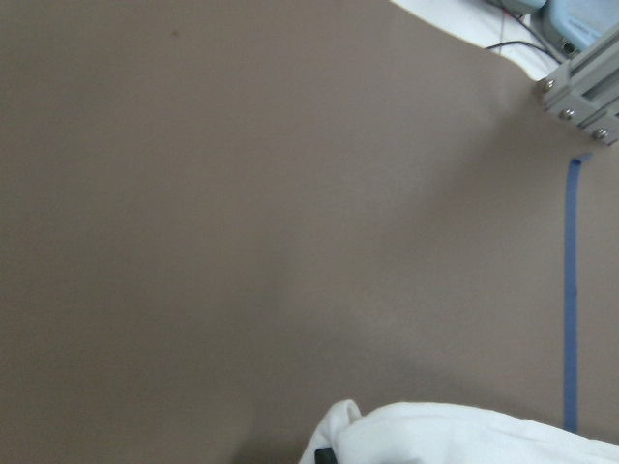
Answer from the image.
Query: Depth check: is the spot at <325, 389> in front of the spot at <456, 108> from the camera's point of view? (Y/N)
Result: Y
Query: Tell me the distance from the camera to the spot at <116, 168>. Use cm.
Result: Roughly 20.9 centimetres
Query: Could you tell me how far apart the spot at <339, 261> and the spot at <114, 134> really are (cm)?
Result: Roughly 12.6 centimetres
Query: Is the spot at <167, 264> less than 30 centimetres from the camera? (Y/N)
Result: Y
Query: Are the camera and the spot at <508, 435> more than 50 centimetres apart? (Y/N)
Result: N
Query: Can you tell if the spot at <339, 261> is more than 40 centimetres away from the camera? (Y/N)
Result: N
